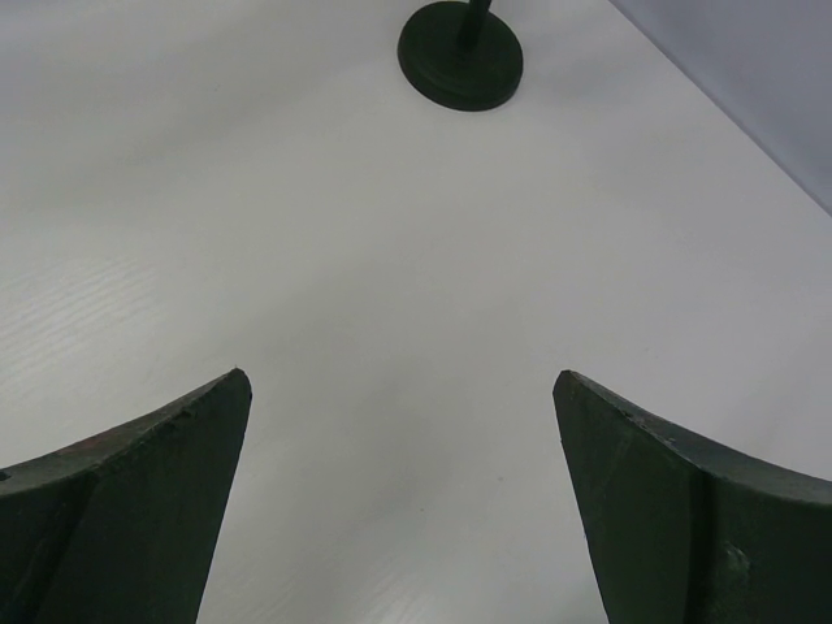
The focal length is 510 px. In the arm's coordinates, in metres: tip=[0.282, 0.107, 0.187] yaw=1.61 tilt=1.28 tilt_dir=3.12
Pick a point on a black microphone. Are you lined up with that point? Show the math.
Black microphone: pixel (460, 55)
Spot straight below the gripper: (347, 460)
Offset right in the picture ≈ 0.075 m
Offset up in the picture ≈ 0.324 m
Picture right, in the arm's axes = (cos(yaw), sin(yaw)) = (cos(1.61), sin(1.61)) = (-0.039, 0.999)
Picture up, in the arm's axes = (-sin(yaw), cos(yaw)) = (-0.999, -0.039)
Move = offset right * picture right + offset up * picture up = 0.075 * (-0.039, 0.999) + 0.324 * (-0.999, -0.039) = (-0.327, 0.062) m
New position = tip + move = (0.282, 0.107) + (-0.327, 0.062) = (-0.045, 0.169) m
Length of the move = sqrt((-0.327)^2 + 0.062^2) = 0.333 m
Lined up (within 0.02 m)? 0.333 >= 0.02, so no
